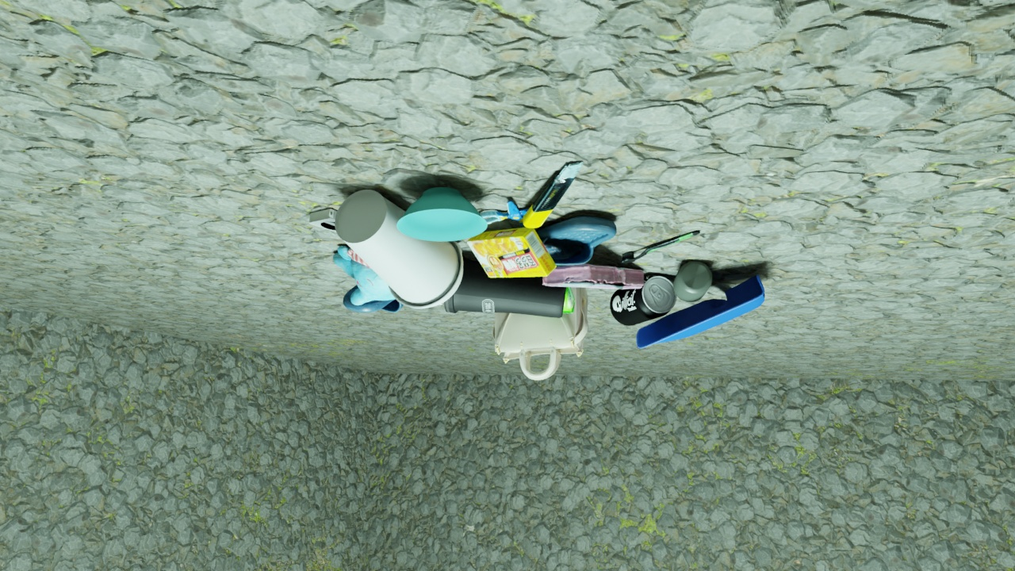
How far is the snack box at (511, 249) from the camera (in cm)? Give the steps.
Opposite edges: (466, 242), (556, 267)
Actual span across the view: about 14.3 cm
Span in pixels = sqrt((556 - 466)^2 + (267 - 242)^2) = 93 px
Focal length: about 730 px
Distance from the camera = focal length * actual span / span in pixels = 730 * 14.3 / 93 = 112.2 cm
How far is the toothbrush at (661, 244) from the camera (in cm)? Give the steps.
Opposite edges: (621, 260), (700, 233)
Actual span across the view: about 13.3 cm
Span in pixels = sqrt((700 - 621)^2 + (260 - 233)^2) = 83 px
Distance from the camera = focal length * actual span / span in pixels = 730 * 13.3 / 83 = 117.0 cm
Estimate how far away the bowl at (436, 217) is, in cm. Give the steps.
Opposite edges: (396, 224), (487, 224)
Actual span across the view: about 12.4 cm
Span in pixels = 487 - 396 = 91 px
Distance from the camera = focal length * actual span / span in pixels = 730 * 12.4 / 91 = 99.5 cm
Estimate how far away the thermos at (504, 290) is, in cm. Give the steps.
Opposite edges: (462, 278), (562, 315)
Actual span across the view: about 19.1 cm
Span in pixels = sqrt((562 - 462)^2 + (315 - 278)^2) = 107 px
Distance from the camera = focal length * actual span / span in pixels = 730 * 19.1 / 107 = 130.3 cm
